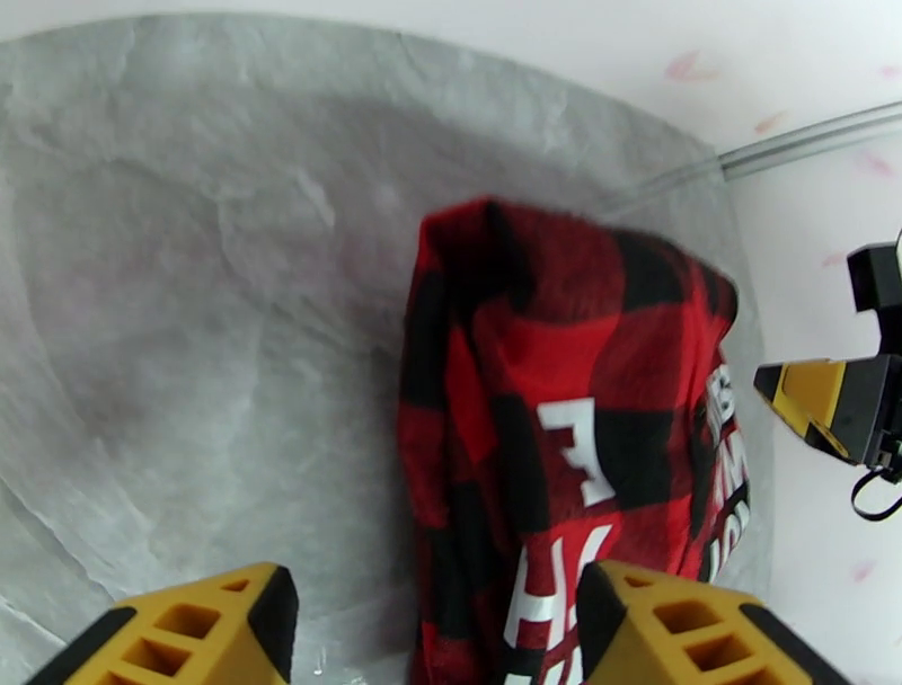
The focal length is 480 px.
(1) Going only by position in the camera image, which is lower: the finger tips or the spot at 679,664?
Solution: the spot at 679,664
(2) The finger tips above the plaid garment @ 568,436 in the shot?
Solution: no
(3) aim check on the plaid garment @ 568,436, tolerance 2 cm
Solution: no
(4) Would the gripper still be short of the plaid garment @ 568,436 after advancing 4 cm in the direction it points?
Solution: yes
